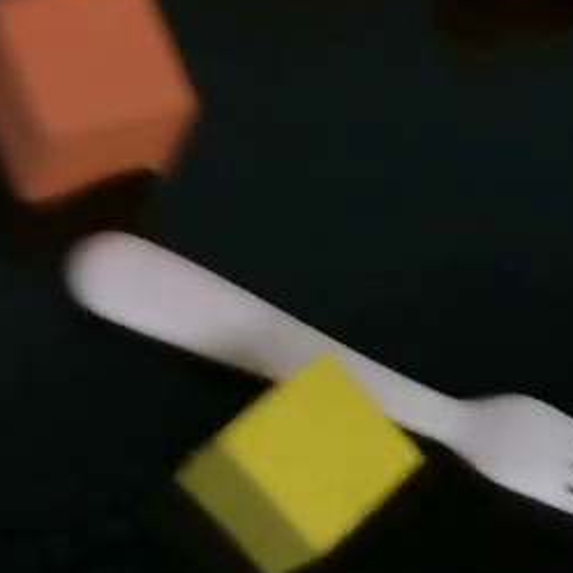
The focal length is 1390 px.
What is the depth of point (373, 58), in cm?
39.6
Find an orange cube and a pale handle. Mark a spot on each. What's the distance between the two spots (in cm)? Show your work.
Orange cube: at (79, 79), depth ≈ 31.9 cm
Pale handle: at (135, 283), depth ≈ 34.4 cm
Offset in the image plane ≈ 4.3 cm
Depth offset = 34.4 - 31.9 = 2.5 cm
Distance = √(offset in the image plane² + depth offset²) = √(4.3² + 2.5²) = 5.0 cm
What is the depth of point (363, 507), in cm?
32.4
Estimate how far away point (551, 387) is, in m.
0.388
